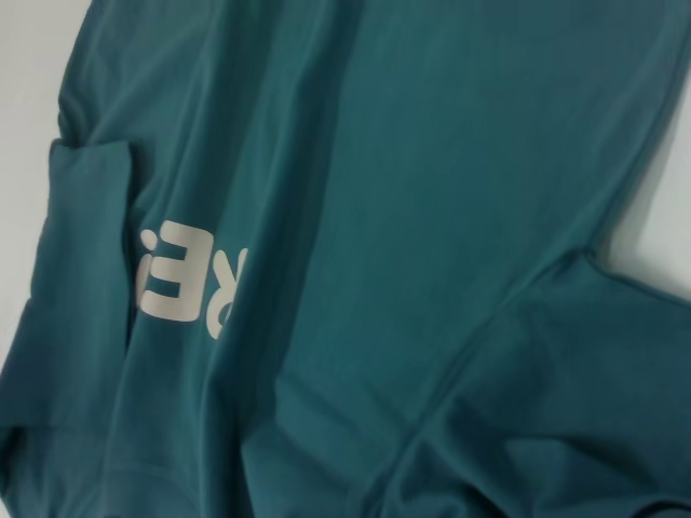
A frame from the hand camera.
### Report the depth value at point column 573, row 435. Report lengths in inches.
About 8.7 in.

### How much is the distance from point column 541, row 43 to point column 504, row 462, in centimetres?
About 15.6 cm.

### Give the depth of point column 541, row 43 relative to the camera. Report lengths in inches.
About 9.9 in.

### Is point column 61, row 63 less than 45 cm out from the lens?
Nope.

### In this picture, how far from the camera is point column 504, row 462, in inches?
About 9.2 in.

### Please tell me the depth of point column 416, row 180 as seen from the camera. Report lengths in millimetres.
About 279 mm.

